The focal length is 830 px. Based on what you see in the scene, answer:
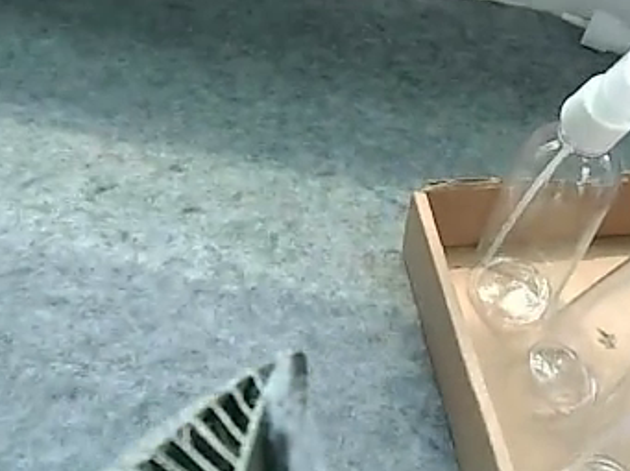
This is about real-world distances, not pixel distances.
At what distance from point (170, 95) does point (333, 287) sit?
142 mm

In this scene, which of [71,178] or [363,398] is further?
[71,178]

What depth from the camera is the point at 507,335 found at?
356 mm

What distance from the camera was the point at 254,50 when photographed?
46.0 cm

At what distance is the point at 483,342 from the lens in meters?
0.353

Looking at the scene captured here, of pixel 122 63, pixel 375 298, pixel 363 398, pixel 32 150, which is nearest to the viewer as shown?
pixel 363 398

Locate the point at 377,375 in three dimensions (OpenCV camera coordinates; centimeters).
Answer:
(2.6, 5.7, 34.0)

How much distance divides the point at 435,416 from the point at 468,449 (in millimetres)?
28

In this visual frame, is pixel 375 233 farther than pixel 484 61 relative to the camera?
No

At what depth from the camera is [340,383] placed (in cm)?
33.6

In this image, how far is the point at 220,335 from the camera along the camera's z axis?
0.345 meters

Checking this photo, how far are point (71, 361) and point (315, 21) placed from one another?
0.247 m

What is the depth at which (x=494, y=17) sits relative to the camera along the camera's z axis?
1.649ft

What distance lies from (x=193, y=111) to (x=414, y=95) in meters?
0.120

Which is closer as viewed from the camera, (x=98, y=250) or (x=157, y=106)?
(x=98, y=250)

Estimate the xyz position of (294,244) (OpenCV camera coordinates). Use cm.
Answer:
(-0.9, 0.4, 37.8)

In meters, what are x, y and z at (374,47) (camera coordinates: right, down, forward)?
(0.034, -0.108, 0.472)

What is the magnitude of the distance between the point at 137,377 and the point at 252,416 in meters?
0.230

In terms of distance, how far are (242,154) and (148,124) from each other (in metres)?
0.049

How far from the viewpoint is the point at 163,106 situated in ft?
1.399

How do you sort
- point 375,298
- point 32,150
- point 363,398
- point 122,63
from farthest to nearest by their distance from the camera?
point 122,63, point 32,150, point 375,298, point 363,398

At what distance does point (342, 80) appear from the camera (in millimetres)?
453

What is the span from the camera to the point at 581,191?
0.984 feet
